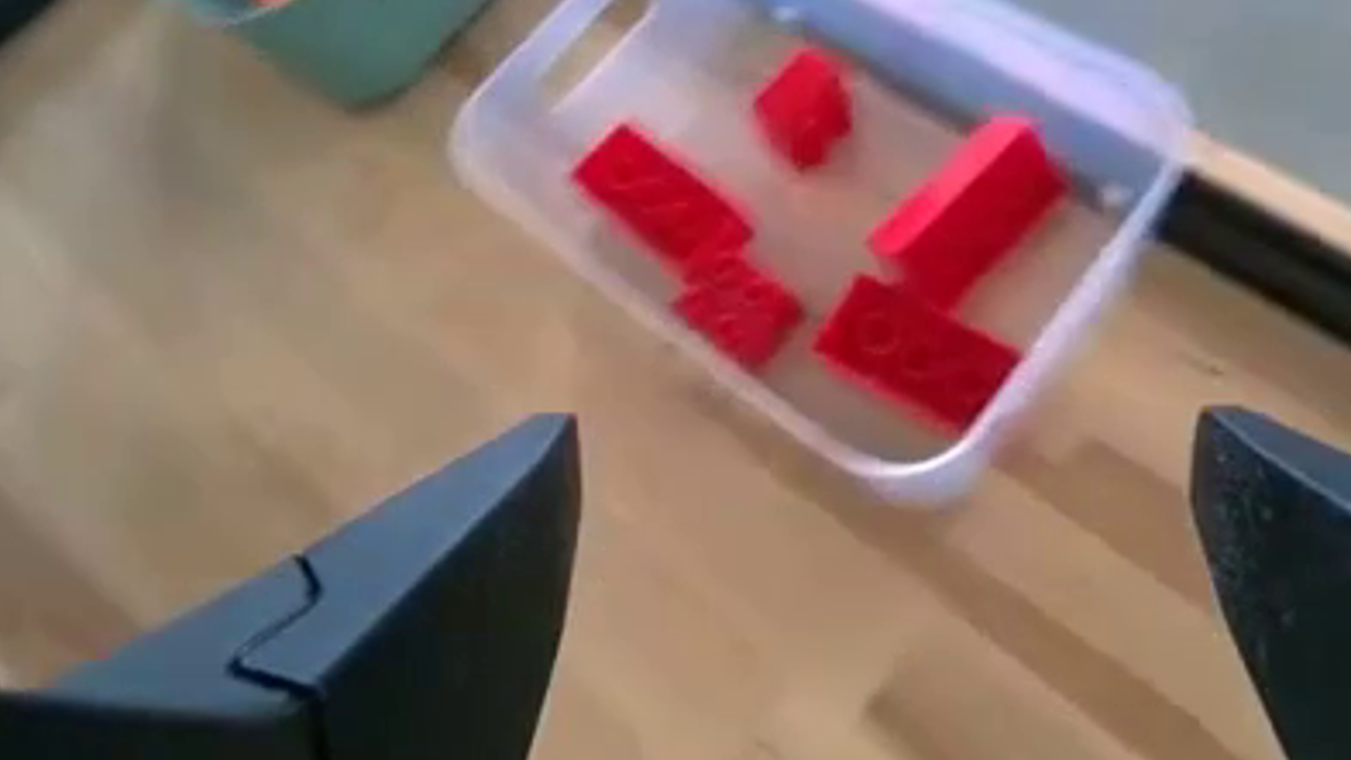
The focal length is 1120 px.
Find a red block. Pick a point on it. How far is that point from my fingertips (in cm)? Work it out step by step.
Where the fingertips would meet: pixel (899, 457), depth ≈ 10.9 cm
Red block: pixel (895, 345), depth ≈ 35.2 cm
Forward = object depth − fingertip depth = 35.2 − 10.9 = 24.3 cm
Right of the fingertips ≈ 2.2 cm
Down from the fingertips ≈ 0.6 cm
Distance = √(forward² + right² + down²) = √(24.3² + 2.2² + 0.6²) = 24.4 cm
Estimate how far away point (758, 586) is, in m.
0.351
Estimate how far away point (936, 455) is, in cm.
35.9
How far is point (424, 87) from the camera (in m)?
0.468
